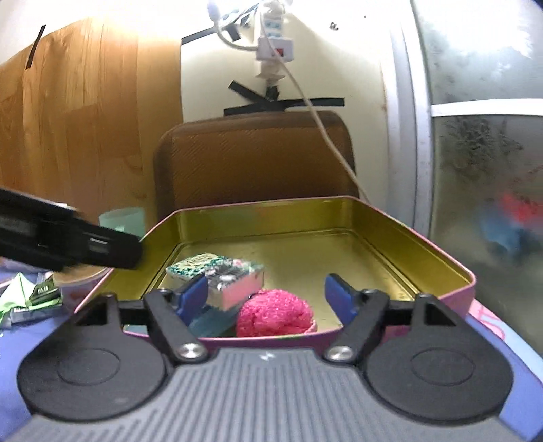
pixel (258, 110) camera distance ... 17.2 in
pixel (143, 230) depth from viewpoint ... 15.1 in
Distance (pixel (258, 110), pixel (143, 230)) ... 11.6 in
